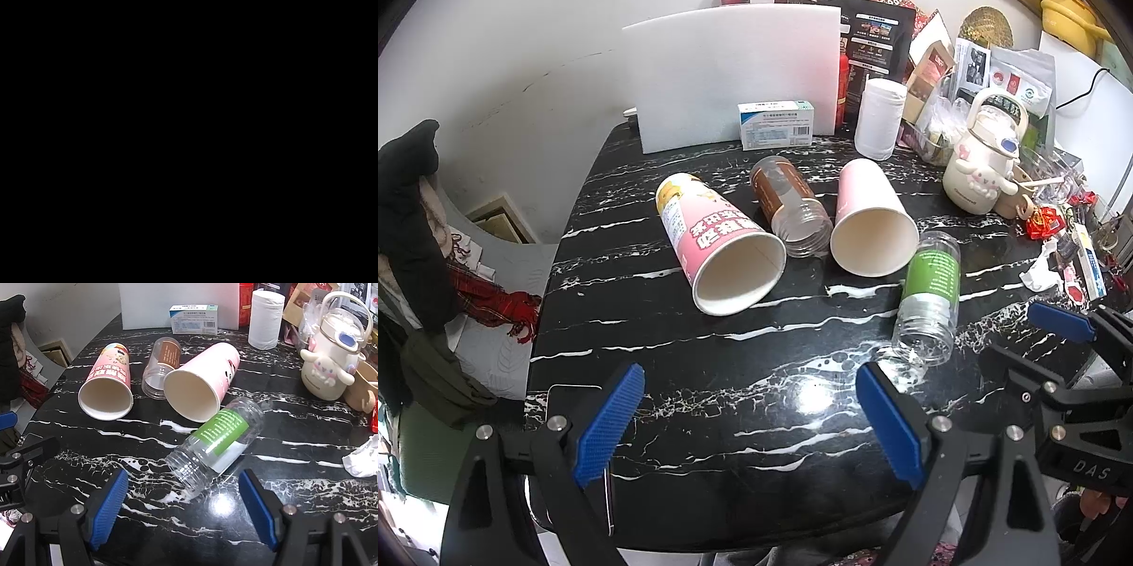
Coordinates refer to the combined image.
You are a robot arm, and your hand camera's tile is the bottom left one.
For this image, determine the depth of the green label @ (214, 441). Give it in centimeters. 20.0cm.
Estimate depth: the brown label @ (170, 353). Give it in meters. 0.318m.
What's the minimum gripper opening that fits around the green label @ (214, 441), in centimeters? 3.9cm.
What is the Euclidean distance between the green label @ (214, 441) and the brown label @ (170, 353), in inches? 7.5in.
